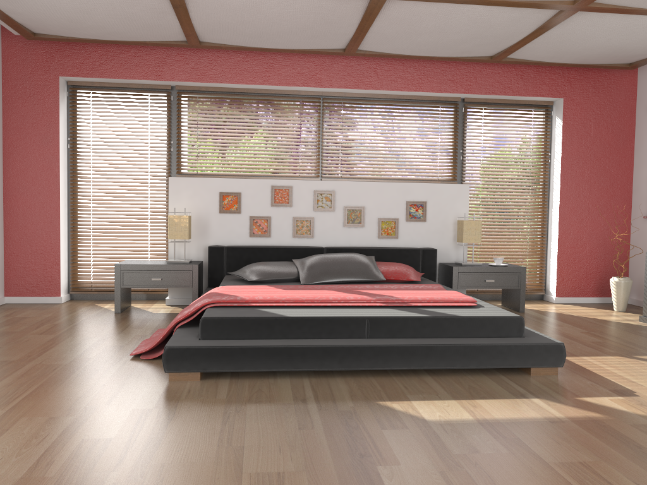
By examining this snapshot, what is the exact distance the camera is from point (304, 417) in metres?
2.42

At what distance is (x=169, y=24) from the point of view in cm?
443

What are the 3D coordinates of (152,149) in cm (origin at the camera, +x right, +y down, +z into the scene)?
(-166, -90, 545)

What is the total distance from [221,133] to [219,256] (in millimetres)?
1269

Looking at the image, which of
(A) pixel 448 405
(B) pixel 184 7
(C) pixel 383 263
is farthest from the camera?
(C) pixel 383 263

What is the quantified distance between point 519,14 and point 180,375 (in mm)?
3422

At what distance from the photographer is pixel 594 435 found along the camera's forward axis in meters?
2.28

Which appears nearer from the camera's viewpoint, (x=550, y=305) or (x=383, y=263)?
(x=383, y=263)

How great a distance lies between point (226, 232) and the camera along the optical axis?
5295mm

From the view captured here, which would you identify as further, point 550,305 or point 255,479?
point 550,305

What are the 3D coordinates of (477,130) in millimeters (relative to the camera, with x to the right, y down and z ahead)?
(1617, -1174, 5864)

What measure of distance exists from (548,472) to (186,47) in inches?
178

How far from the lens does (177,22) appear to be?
4.41 m

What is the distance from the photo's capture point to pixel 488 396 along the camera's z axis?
275cm

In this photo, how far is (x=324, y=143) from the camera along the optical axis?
569 centimetres

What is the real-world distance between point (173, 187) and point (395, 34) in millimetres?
2401

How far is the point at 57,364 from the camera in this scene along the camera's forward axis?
10.5 ft

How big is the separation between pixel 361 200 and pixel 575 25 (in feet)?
7.54

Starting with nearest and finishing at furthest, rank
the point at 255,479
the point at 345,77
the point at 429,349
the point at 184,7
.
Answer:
the point at 255,479 < the point at 429,349 < the point at 184,7 < the point at 345,77

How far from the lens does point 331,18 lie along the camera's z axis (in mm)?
4211

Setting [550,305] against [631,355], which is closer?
[631,355]

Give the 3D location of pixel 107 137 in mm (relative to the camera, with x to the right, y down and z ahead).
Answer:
(-2081, -1015, 5404)

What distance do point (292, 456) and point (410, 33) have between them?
354 cm
